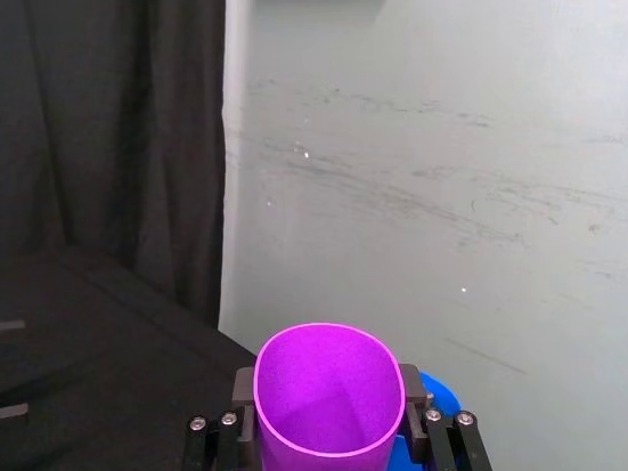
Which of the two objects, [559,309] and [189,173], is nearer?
[559,309]

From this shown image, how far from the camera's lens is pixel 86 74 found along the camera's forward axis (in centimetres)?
70.3

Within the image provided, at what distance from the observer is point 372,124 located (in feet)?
2.318

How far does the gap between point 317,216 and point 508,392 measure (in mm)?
415

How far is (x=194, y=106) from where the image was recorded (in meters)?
0.827

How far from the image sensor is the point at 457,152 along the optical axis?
63.0cm

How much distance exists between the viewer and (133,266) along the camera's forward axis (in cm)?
88.0

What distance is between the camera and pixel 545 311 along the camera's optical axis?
1.980ft

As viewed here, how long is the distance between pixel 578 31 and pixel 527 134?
0.395 feet

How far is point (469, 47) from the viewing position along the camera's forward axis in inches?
23.22

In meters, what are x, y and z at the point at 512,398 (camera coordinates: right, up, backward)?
(0.288, -0.237, -0.661)

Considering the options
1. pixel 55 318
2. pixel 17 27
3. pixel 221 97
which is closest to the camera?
pixel 55 318

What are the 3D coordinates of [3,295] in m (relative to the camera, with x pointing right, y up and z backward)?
(-0.437, -0.085, -0.607)

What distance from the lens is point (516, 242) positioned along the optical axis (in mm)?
607

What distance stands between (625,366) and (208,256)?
71.9 centimetres

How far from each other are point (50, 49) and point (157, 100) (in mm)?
186

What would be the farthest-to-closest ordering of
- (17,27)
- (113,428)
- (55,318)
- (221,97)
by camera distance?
1. (221,97)
2. (17,27)
3. (55,318)
4. (113,428)

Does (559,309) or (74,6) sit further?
(74,6)

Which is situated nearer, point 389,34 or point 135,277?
point 389,34

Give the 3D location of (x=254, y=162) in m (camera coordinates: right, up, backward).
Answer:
(-0.119, 0.146, -0.896)

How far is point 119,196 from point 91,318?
304mm

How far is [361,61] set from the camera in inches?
27.21

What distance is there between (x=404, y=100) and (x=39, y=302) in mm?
592
